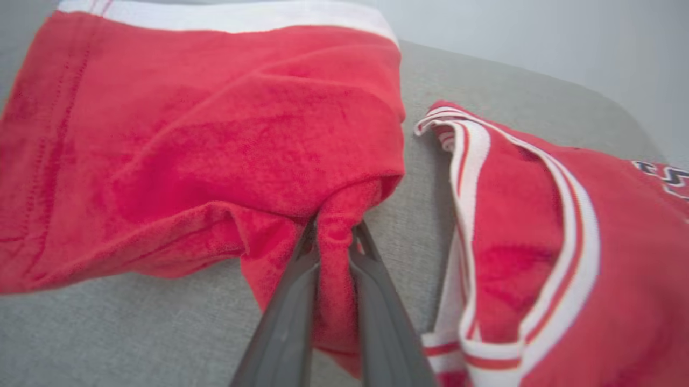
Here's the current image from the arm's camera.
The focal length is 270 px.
Compute the depth of the spot at (407, 23) in camera coordinates. Answer: 21.4 centimeters
